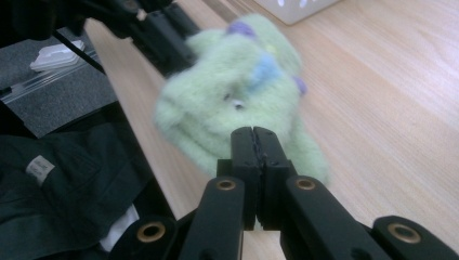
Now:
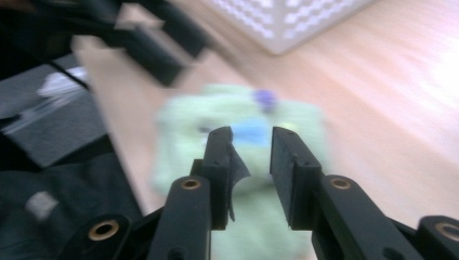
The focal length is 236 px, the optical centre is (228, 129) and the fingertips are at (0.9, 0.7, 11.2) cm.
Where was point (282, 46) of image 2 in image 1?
[293, 15]
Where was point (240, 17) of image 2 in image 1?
out of view
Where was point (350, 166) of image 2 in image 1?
[357, 132]
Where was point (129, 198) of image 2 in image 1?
[131, 165]
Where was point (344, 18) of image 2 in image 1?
out of view
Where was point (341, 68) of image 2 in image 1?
[352, 40]
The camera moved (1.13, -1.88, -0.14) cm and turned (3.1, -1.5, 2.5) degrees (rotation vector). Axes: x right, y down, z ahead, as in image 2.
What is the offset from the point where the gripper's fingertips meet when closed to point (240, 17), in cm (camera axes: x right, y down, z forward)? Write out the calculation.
Same point in image 1: out of view, so can't triangulate
Depth ≈ 24.5 cm
Right of the camera = (x − centre x) × depth / focal length = (240 − 228) × 24.5 / 236 = 1.2 cm
Down from the camera = (y − centre y) × depth / focal length = (17 − 129) × 24.5 / 236 = -11.6 cm
Offset = (right, down, depth) − fingertips = (1.2, -11.6, 24.5) − (0.9, 0.7, 11.2) = (0.3, -12.3, 13.3) cm
Would the fingertips close on that exact spot? no
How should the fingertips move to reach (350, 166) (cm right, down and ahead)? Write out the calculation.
Same point in image 1: (357, 132)
Lens distortion: small
Without the rotation = (357, 132) rotated by (-3.1, 1.5, -2.5) degrees = (366, 139)
Disparity in y = 139 − 166 = -27 px
Pixels from centre = 139 − 129 = 10 px
Depth = (focal length × move down − pixels from centre × move ahead) / disparity = (236 × (-1.88) − 10 × (-0.14)) / (-27) = (-443.68 − (-1.4)) / (-27) = -442.28 / (-27) = 16.4 cm
Right of the camera = (x − centre x) × depth / focal length = (350 − 228) × 16.4 / 236 = 8.5 cm
Down from the camera = (y − centre y) × depth / focal length = (166 − 129) × 16.4 / 236 = 2.6 cm
Offset = (right, down, depth) − fingertips = (8.5, 2.6, 16.4) − (0.9, 0.7, 11.2) = (7.6, 1.9, 5.2) cm
Would the fingertips close on that exact spot? no
